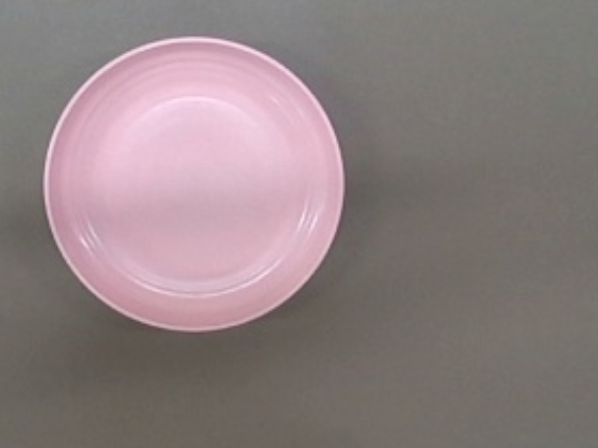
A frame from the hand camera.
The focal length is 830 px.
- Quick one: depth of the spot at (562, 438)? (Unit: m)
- Estimated at 0.649 metres.
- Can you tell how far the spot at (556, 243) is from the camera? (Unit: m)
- About 0.613 metres.
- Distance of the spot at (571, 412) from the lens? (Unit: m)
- 0.645 metres.
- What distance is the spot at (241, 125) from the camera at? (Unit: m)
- Looks like 0.562 metres.
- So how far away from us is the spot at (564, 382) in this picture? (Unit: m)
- It's roughly 0.639 metres from the lens.
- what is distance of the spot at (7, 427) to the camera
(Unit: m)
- It's about 0.590 metres away.
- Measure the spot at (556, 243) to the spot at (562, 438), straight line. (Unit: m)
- About 0.155 metres.
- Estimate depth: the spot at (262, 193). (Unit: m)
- Somewhere near 0.574 metres.
